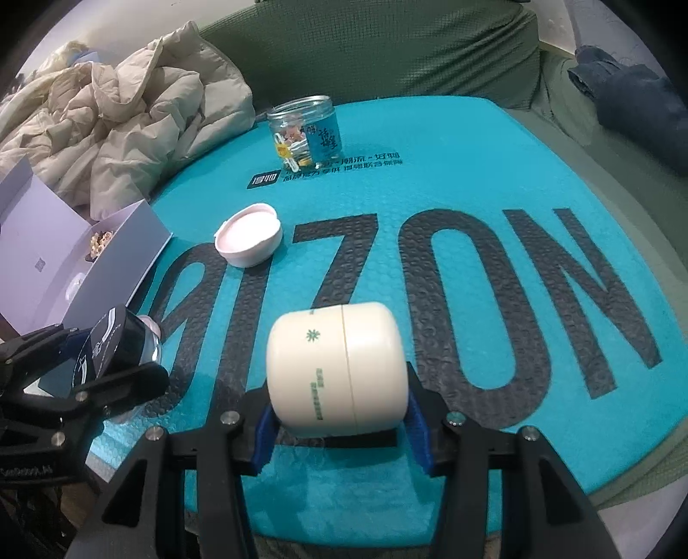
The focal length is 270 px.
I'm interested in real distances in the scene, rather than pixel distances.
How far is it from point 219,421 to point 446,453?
7.2 cm

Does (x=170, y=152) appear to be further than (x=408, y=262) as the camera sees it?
Yes

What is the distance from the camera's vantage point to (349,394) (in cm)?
8.5

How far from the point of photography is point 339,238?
0.202 meters

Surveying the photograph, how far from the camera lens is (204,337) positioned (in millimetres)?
172

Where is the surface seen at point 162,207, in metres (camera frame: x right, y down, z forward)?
(-0.281, -0.140, 0.329)

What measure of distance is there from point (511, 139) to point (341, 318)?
36.1cm

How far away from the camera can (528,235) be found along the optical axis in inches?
6.74

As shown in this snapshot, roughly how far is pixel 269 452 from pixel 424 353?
94mm

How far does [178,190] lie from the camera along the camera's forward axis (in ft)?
1.153

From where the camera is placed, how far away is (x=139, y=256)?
212 mm

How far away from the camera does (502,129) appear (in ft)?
0.918

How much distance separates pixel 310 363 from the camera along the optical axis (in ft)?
0.287

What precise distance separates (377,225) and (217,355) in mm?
152

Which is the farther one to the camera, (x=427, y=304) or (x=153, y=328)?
(x=153, y=328)

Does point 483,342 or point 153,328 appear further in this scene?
point 153,328

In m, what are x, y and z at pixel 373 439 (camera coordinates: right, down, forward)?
(0.015, 0.068, 0.114)

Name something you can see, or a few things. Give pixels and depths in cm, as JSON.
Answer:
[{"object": "cream jar", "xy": [338, 370], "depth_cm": 8.6}]
